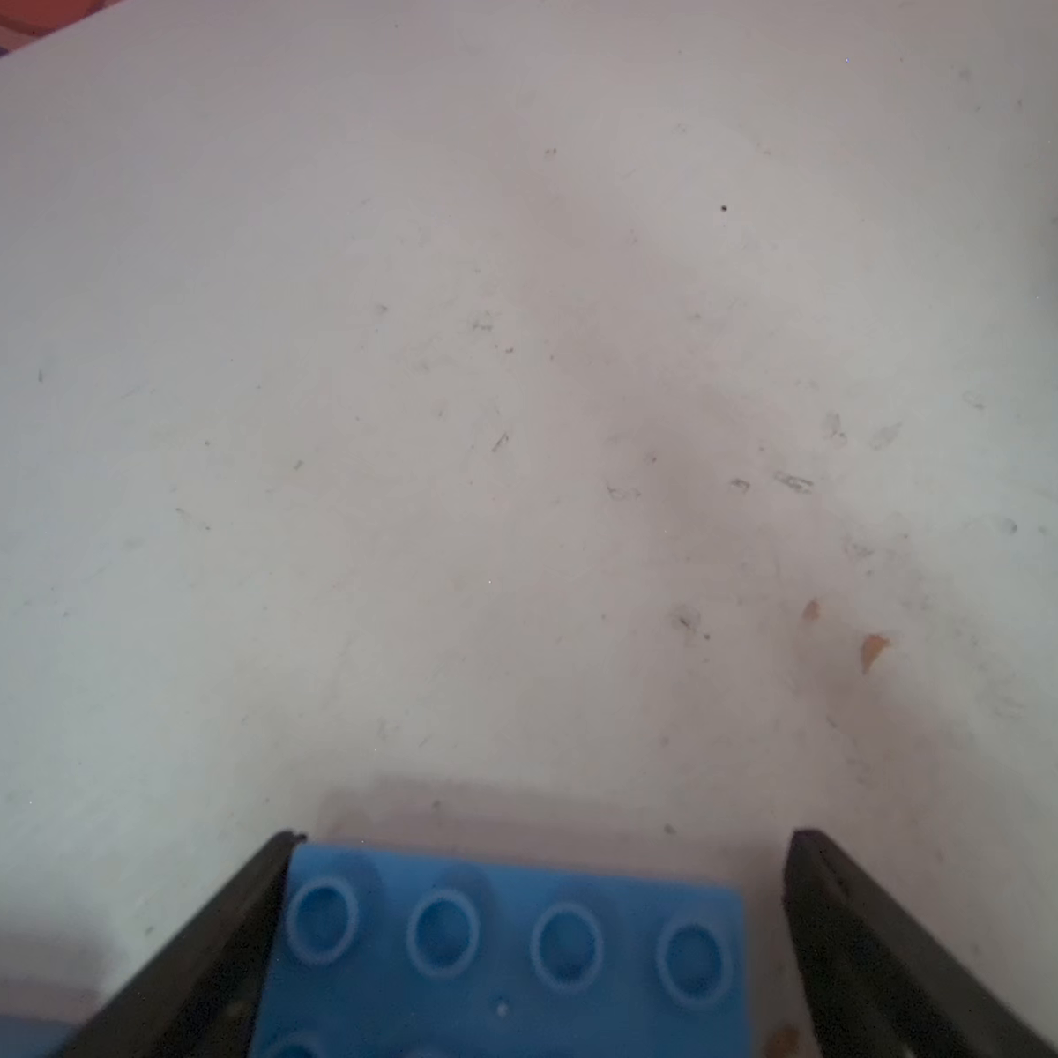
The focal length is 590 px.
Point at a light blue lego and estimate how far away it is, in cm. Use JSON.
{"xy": [434, 957], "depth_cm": 7.8}
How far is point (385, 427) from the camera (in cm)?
13.5
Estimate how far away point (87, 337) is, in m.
0.149
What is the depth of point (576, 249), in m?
0.156
